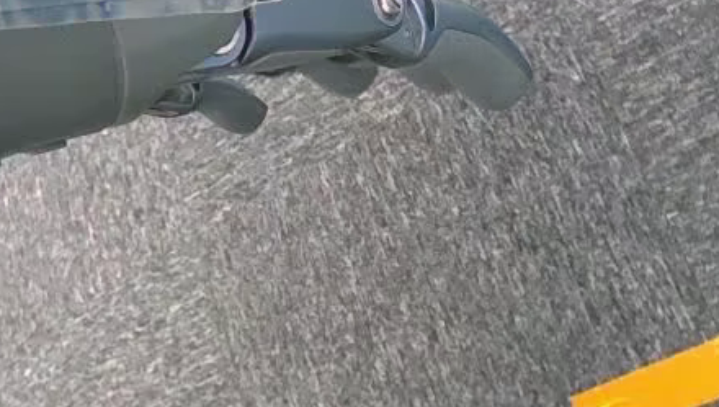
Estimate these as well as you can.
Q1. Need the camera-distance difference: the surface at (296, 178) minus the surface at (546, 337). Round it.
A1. 13 cm

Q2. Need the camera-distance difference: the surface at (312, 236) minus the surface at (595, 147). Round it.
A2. 9 cm

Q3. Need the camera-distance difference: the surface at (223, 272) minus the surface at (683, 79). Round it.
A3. 15 cm

